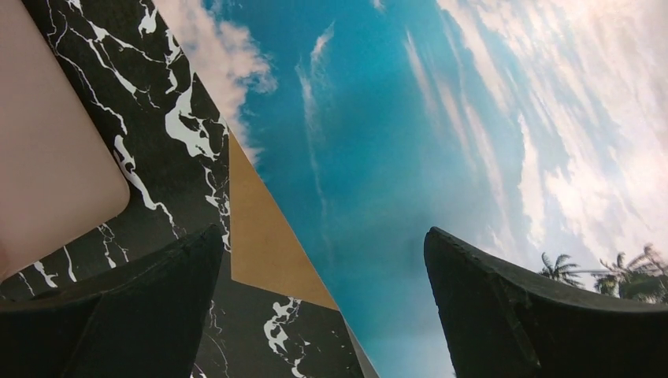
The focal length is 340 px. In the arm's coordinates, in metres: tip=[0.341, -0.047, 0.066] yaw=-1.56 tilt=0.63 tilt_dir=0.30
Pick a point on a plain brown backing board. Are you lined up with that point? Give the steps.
Plain brown backing board: pixel (272, 267)
Going straight down, the gripper lands at: (338, 205)
Gap right in the image ~ -0.044 m
Gap up in the image ~ -0.048 m
Image right, in the arm's axes = (cos(yaw), sin(yaw)) = (cos(-1.56), sin(-1.56)) = (0.011, -1.000)
Image up, in the arm's axes = (-sin(yaw), cos(yaw)) = (1.000, 0.011)
Move = gap right * image right + gap up * image up = -0.044 * (0.011, -1.000) + (-0.048) * (1.000, 0.011) = (-0.048, 0.043) m
Goal = tip + move = (0.341, -0.047) + (-0.048, 0.043) = (0.293, -0.004) m
Distance to move = sqrt((-0.048)**2 + 0.043**2) = 0.064 m
Lined up (within 0.02 m)? 0.064 >= 0.02, so no
